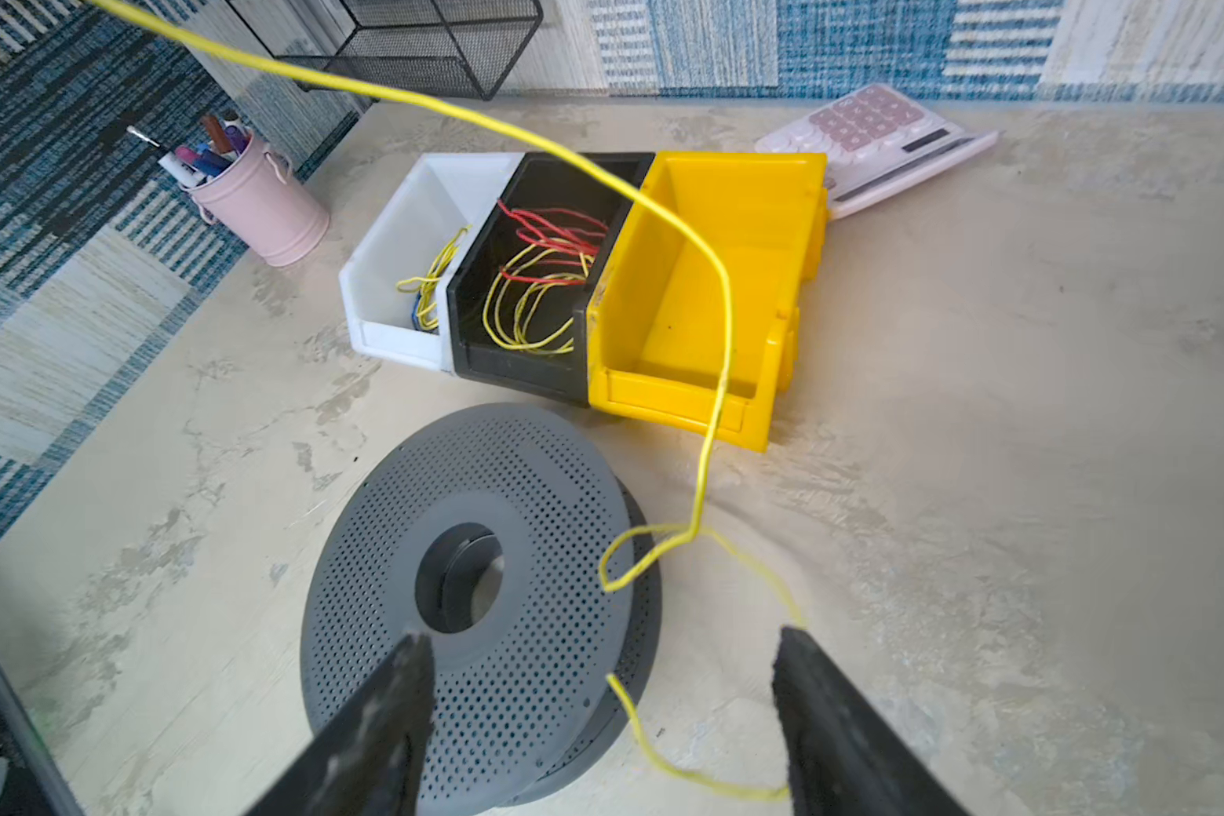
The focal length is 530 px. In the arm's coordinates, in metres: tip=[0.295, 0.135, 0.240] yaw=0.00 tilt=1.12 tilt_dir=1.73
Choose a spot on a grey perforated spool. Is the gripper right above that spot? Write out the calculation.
Grey perforated spool: pixel (511, 473)
Going straight down, the gripper lands at: (737, 736)
Gap right in the picture ≈ -0.106 m
Gap up in the picture ≈ 0.121 m
Picture right, in the arm's axes = (cos(yaw), sin(yaw)) = (cos(0.00), sin(0.00)) = (1.000, 0.000)
Picture up, in the arm's axes = (-sin(yaw), cos(yaw)) = (0.000, 1.000)
Move = gap right × picture right + gap up × picture up = -0.106 × (1.000, 0.000) + 0.121 × (0.000, 1.000) = (-0.106, 0.121) m
Target = tip + move = (0.295, 0.135) + (-0.106, 0.121) = (0.189, 0.256) m
Distance to move = √((-0.106)² + 0.121²) = 0.161 m
Lined up (within 0.02 m)? 0.161 ≥ 0.02, so no
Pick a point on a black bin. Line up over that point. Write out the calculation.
Black bin: pixel (511, 358)
Going straight down, the gripper lands at: (737, 736)
Gap right in the picture ≈ -0.125 m
Gap up in the picture ≈ 0.218 m
Picture right, in the arm's axes = (cos(yaw), sin(yaw)) = (cos(0.00), sin(0.00)) = (1.000, 0.000)
Picture up, in the arm's axes = (-sin(yaw), cos(yaw)) = (0.000, 1.000)
Move = gap right × picture right + gap up × picture up = -0.125 × (1.000, 0.000) + 0.218 × (0.000, 1.000) = (-0.125, 0.218) m
Target = tip + move = (0.295, 0.135) + (-0.125, 0.218) = (0.170, 0.353) m
Distance to move = √((-0.125)² + 0.218²) = 0.251 m
Lined up already (within 0.02 m)? 0.251 ≥ 0.02, so no
